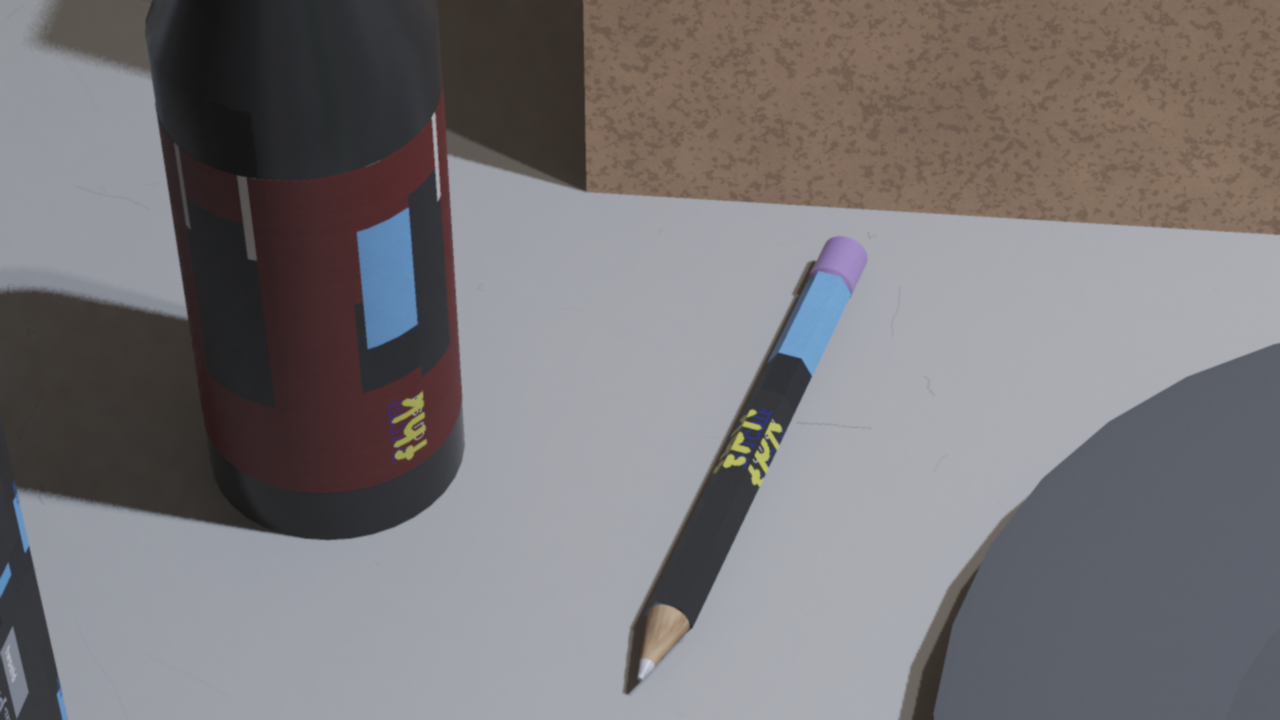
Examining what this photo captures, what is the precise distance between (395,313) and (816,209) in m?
0.15

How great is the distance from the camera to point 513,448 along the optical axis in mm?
635

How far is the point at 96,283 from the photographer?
67.3cm

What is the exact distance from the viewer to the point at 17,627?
20.09 inches

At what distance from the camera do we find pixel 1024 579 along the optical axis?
58.8 centimetres

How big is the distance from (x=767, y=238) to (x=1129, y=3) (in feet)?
0.34

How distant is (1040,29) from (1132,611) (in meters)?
0.14

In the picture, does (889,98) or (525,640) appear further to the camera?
(889,98)

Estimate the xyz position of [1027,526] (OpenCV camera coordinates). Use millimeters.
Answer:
(81, 35, 598)

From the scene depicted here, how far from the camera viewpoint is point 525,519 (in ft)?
2.03

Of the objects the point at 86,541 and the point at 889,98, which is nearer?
the point at 86,541

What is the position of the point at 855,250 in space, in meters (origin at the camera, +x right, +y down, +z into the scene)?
(0.050, -0.026, 0.667)

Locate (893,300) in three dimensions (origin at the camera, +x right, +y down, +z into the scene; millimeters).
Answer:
(60, -14, 669)

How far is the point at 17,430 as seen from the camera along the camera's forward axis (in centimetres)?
63.9

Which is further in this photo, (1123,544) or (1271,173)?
(1271,173)

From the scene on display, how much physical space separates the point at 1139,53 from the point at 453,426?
0.18 meters

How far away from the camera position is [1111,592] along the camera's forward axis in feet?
1.93

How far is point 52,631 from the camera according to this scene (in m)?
0.60

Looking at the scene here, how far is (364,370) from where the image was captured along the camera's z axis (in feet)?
1.91

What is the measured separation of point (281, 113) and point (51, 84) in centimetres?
21.3

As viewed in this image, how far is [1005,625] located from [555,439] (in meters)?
0.12
